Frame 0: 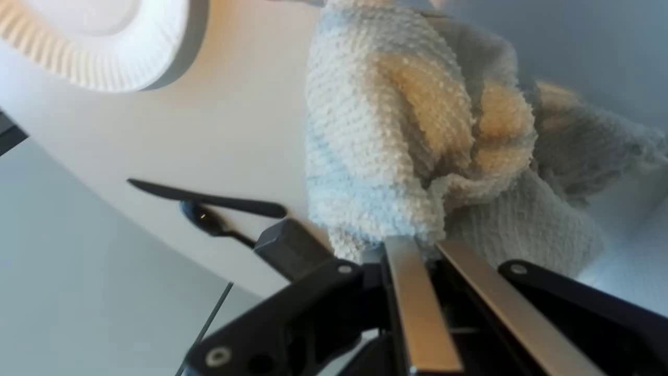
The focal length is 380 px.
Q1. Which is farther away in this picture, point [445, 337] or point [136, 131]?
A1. point [136, 131]

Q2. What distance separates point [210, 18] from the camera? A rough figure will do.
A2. 0.26 metres

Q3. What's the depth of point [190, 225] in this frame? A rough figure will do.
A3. 0.45 metres

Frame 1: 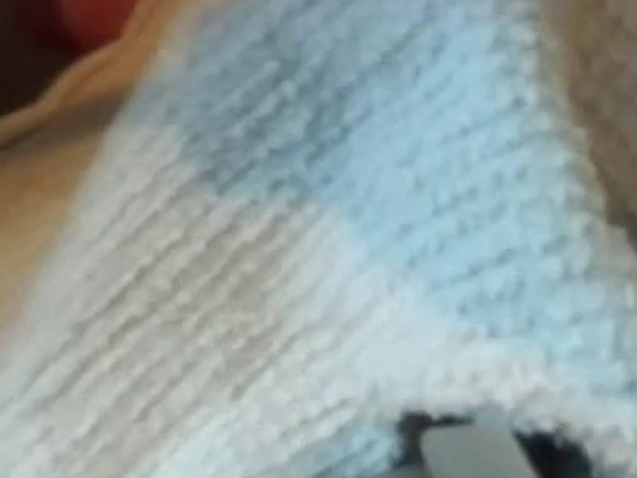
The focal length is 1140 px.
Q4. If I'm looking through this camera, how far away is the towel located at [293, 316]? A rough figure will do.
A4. 0.14 metres

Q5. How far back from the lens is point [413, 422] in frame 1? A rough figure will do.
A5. 0.14 metres

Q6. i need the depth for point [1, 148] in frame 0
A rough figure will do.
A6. 1.26 metres

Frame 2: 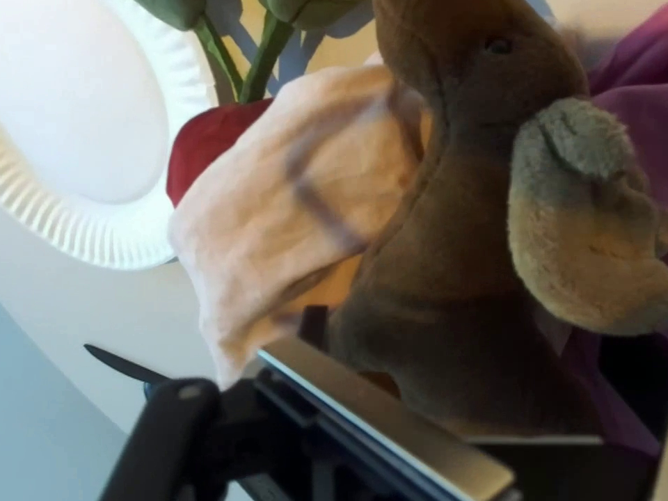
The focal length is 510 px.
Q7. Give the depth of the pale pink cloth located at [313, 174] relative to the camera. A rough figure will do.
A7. 0.17 metres

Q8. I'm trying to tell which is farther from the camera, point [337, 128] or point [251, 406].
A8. point [337, 128]

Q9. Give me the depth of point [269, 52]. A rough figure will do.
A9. 0.23 metres

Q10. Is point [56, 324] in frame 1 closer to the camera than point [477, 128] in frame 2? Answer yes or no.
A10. no

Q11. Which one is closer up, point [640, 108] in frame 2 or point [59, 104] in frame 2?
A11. point [640, 108] in frame 2

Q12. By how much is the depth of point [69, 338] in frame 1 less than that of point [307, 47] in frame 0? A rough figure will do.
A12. 0.10 metres

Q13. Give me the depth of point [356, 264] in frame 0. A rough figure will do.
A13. 0.12 metres

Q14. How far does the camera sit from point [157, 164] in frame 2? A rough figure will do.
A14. 0.31 metres

